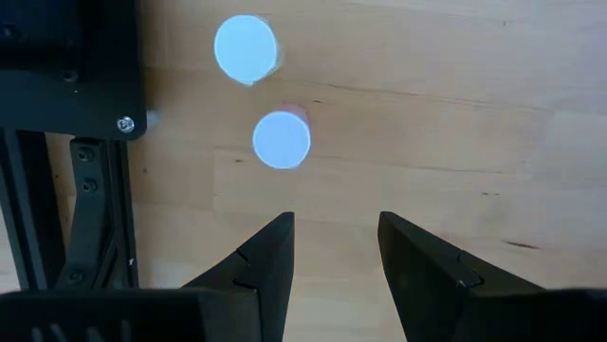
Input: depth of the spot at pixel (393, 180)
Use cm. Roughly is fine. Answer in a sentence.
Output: The depth of the spot at pixel (393, 180) is 21 centimetres.
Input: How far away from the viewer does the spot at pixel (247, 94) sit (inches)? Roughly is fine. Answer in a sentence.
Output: The spot at pixel (247, 94) is at a depth of 8 inches.
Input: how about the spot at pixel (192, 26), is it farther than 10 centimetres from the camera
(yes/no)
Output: Yes
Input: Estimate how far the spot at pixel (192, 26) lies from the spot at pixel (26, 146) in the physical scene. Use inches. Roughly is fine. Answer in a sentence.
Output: The actual distance between the spot at pixel (26, 146) and the spot at pixel (192, 26) is close to 5 inches.
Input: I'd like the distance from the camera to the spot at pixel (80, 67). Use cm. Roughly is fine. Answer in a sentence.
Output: The range from the camera to the spot at pixel (80, 67) is 16 centimetres.
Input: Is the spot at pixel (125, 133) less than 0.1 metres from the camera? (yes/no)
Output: No
